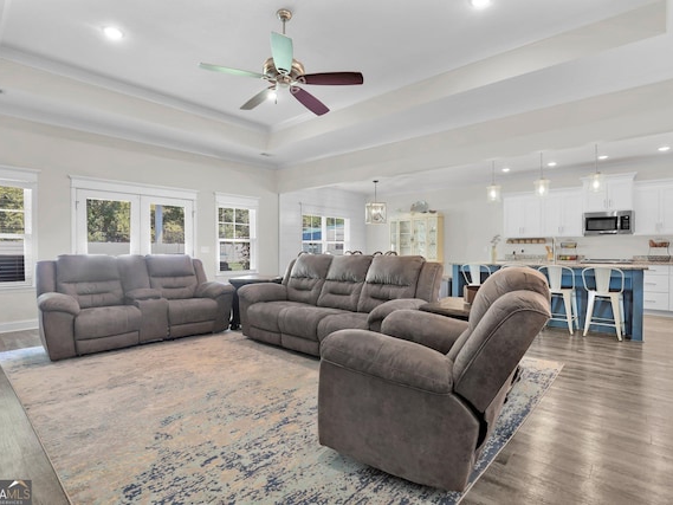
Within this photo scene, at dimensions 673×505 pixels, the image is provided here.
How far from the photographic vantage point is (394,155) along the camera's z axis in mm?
6021

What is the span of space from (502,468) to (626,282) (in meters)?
4.16

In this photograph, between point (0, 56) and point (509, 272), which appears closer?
point (509, 272)

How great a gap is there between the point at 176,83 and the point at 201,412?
396 cm

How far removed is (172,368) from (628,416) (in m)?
3.60

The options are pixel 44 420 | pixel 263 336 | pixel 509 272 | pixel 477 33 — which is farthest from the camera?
pixel 263 336

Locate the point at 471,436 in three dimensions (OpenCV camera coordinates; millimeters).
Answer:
(549, 752, 1537)

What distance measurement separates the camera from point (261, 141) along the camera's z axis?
6.37 m

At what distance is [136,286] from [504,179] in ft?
23.9

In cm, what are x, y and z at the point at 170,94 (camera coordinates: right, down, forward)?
(-220, -211, 500)

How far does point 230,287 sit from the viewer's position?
5.05m

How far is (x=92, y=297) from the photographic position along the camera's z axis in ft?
14.3

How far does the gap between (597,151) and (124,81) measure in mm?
7077

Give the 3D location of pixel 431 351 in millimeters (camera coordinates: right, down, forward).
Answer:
(434, 456, 1731)

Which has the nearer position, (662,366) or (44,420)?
(44,420)

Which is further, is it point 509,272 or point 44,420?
point 44,420

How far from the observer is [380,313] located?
3.16m

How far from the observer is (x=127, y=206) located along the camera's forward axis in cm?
589

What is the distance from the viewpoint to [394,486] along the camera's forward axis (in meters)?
1.76

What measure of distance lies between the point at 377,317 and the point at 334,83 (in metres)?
2.06

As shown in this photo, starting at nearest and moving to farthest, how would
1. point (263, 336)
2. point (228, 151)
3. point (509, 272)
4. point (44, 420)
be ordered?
point (509, 272), point (44, 420), point (263, 336), point (228, 151)

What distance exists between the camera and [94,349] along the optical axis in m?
3.91

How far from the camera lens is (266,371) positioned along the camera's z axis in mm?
3377
